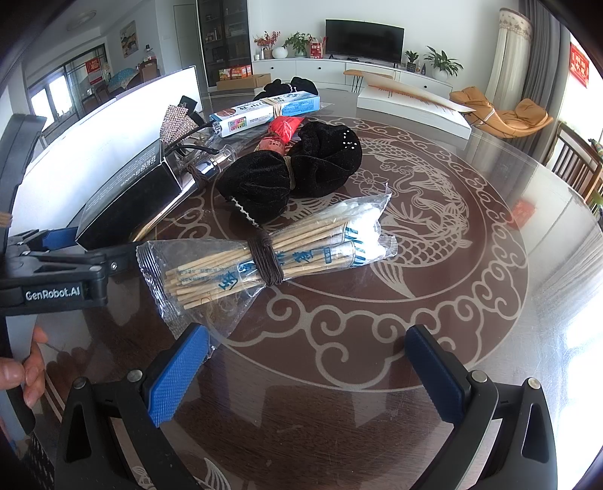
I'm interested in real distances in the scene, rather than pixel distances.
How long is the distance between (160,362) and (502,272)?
22.0cm

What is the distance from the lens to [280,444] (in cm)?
8.1

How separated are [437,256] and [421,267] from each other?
0.018 m

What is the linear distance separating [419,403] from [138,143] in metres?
0.408

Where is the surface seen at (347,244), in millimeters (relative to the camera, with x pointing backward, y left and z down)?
(-113, -21, -7)

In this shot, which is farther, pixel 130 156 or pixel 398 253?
pixel 130 156

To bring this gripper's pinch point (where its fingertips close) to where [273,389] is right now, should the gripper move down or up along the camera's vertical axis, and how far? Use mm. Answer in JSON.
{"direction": "down", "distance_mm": 26}

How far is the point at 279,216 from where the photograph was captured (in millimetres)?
164

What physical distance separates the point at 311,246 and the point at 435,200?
136mm

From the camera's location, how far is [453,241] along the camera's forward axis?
0.494 feet

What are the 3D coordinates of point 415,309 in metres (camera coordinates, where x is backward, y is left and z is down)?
(-0.120, -0.063, 0.029)

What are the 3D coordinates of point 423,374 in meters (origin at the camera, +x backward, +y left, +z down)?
(-0.083, -0.052, 0.051)

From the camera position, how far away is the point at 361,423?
0.086 m

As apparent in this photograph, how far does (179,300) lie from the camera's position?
0.107 meters

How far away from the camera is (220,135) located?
0.736ft

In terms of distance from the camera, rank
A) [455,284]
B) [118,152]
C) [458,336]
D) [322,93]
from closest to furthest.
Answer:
[458,336] < [455,284] < [118,152] < [322,93]

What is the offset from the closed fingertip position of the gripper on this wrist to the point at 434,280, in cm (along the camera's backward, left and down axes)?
(-0.2, -8.1, -2.2)

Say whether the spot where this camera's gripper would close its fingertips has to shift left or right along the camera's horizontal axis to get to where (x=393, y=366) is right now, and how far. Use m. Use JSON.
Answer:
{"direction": "right", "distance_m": 0.043}

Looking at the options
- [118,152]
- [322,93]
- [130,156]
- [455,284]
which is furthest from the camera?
[322,93]

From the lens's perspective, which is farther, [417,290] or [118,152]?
[118,152]

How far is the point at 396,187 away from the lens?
0.610 ft

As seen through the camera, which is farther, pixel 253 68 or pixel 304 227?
pixel 253 68

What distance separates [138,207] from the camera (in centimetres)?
13.6

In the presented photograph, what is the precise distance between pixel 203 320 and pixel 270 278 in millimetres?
47

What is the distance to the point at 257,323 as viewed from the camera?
0.118 m

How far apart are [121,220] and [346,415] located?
0.193 m

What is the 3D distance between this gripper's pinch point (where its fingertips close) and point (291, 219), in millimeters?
74
